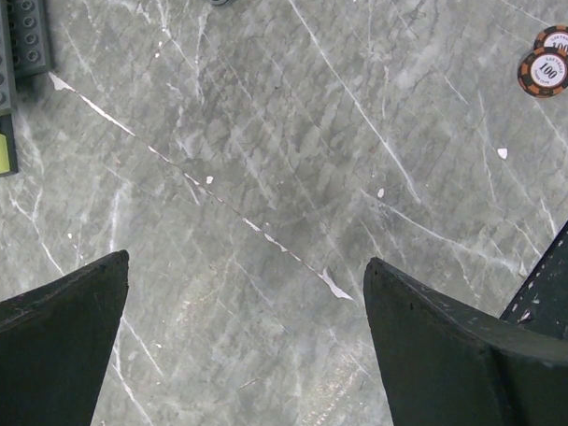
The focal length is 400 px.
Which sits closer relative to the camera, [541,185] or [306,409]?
[306,409]

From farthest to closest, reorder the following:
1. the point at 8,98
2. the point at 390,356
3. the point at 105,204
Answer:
the point at 105,204 → the point at 8,98 → the point at 390,356

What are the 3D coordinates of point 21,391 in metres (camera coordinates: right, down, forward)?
(-0.055, 0.037, 0.080)

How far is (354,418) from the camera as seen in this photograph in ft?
1.048

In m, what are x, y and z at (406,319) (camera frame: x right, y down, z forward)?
(0.032, 0.028, 0.107)

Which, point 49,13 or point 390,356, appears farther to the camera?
point 49,13

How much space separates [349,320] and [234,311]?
0.308ft

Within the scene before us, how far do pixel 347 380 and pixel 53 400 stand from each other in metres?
0.268

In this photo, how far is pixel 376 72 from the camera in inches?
13.76

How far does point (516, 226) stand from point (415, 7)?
20.4 centimetres

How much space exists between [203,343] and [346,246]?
0.462 ft

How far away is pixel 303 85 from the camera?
1.140 ft

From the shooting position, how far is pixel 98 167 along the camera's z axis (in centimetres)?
33.8

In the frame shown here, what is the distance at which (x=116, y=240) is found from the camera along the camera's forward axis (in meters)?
0.332

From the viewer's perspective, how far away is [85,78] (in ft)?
1.137

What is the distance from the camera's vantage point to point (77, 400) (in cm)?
10.6

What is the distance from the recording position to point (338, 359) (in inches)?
12.76

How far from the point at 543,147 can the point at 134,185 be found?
344 mm

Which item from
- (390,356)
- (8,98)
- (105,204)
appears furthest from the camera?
(105,204)

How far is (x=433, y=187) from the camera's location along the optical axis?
0.339m

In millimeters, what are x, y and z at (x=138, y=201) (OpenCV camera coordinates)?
(-123, -10, 336)

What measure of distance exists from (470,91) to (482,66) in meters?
0.024
